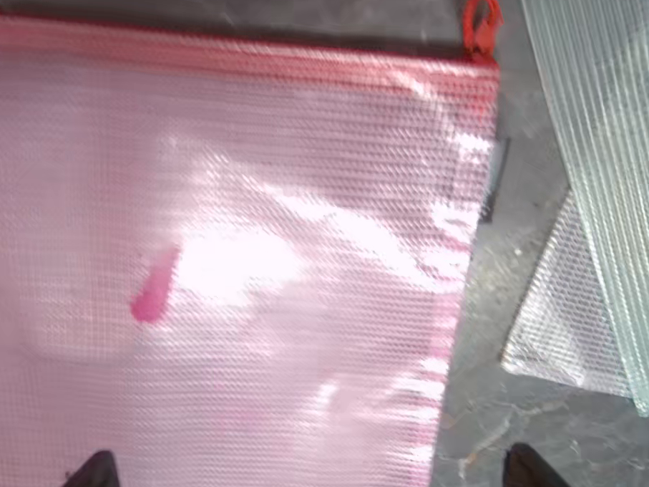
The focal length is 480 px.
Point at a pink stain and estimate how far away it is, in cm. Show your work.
Pixel: (152, 301)
Edge pixels: (140, 320), (180, 250)
Size in the image = √((180 − 140)² + (320 − 250)²) = 81 px
Physical size ≈ 3.6 cm
Depth = focal length × physical size ÷ size in the image = 480 × 3.6 ÷ 81 = 21.3 cm
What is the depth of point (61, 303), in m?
0.209
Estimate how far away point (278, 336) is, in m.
0.216
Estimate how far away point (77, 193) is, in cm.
19.6
